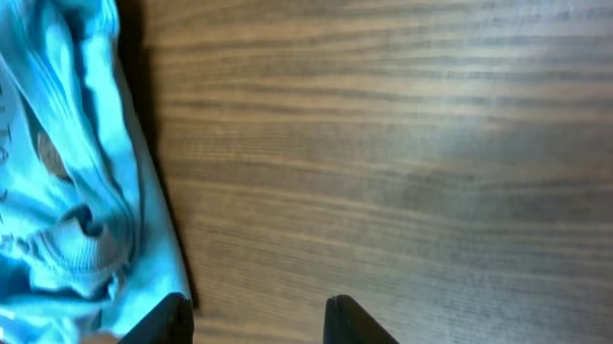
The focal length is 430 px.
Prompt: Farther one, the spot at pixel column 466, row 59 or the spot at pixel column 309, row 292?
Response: The spot at pixel column 309, row 292

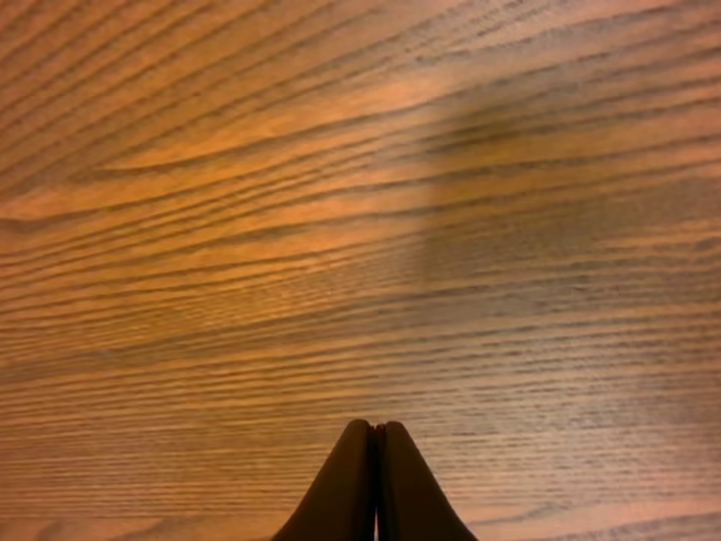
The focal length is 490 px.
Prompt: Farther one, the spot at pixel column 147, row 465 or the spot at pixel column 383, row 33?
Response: The spot at pixel column 147, row 465

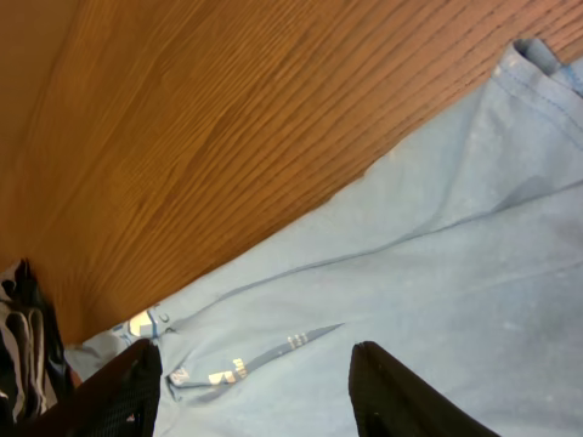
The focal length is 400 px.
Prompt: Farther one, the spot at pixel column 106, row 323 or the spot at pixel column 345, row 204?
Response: The spot at pixel column 106, row 323

